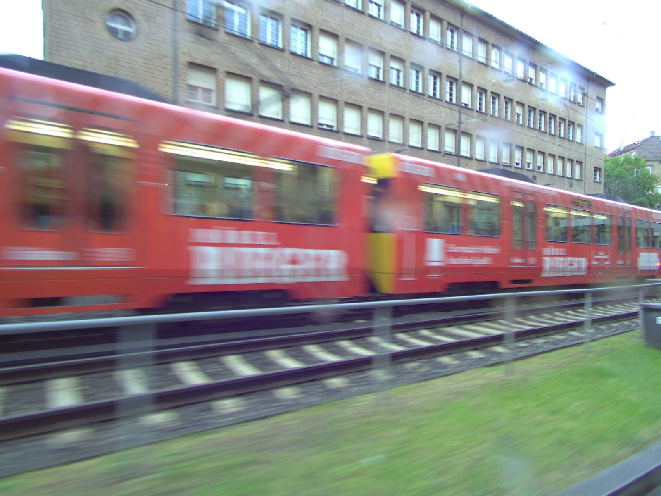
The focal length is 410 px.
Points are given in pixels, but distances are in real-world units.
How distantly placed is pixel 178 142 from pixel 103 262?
6.61 ft

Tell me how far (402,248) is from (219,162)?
175 inches

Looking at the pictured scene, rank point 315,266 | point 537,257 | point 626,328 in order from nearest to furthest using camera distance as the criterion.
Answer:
point 315,266
point 626,328
point 537,257

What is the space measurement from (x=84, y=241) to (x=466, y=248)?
8439 millimetres

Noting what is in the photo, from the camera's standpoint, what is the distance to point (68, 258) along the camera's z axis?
5280 mm

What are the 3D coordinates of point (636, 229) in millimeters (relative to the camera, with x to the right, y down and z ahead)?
(12628, -740, 17208)

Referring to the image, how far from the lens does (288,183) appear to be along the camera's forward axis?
729 centimetres

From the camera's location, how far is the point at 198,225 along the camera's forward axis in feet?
20.6

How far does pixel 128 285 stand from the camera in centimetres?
574

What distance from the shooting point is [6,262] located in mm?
4890

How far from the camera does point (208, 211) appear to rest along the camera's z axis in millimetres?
6377

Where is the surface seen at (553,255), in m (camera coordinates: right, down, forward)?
(7.04, 0.23, 13.06)

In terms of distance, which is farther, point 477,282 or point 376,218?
point 477,282

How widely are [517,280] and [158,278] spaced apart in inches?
446

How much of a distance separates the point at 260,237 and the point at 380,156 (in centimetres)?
329

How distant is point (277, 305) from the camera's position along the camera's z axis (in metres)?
7.43

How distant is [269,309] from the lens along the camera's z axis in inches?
297

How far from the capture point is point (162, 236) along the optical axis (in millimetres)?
5992

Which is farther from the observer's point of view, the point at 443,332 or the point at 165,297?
the point at 443,332

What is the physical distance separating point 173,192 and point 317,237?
2.72 m

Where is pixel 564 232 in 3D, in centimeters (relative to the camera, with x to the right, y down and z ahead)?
(790, -52, 1399)

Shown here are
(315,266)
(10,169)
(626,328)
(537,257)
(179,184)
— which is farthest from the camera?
(537,257)

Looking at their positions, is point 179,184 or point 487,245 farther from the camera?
point 487,245
